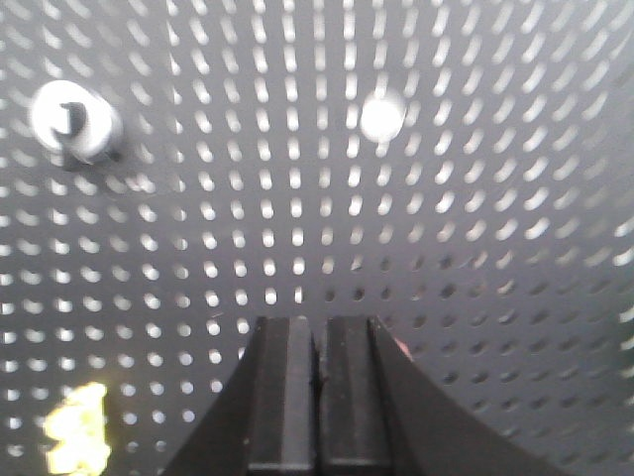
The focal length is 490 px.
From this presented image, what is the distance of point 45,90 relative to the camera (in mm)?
254

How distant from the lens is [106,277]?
266 mm

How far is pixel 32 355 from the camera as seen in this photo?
268 millimetres

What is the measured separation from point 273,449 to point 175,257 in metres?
0.21

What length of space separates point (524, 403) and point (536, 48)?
18.6 centimetres

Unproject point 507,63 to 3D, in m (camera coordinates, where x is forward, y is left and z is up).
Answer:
(0.255, -0.099, 0.082)

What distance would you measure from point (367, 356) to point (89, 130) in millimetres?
213

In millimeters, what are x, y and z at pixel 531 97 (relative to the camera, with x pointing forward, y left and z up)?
(261, -113, 66)

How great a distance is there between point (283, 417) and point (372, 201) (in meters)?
0.20

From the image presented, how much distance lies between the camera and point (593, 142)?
0.858ft

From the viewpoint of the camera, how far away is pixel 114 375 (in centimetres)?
26.8

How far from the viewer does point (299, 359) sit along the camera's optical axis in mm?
93

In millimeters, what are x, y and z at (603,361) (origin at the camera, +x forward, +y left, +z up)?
(266, -154, -74)

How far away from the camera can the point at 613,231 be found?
26.2cm

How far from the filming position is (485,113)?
0.26 m

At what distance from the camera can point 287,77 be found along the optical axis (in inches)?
10.25

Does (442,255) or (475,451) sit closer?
(475,451)

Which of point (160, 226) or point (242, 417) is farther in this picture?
point (160, 226)

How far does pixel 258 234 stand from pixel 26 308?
131 millimetres

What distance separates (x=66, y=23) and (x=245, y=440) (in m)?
0.26

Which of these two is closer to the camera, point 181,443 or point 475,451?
point 475,451
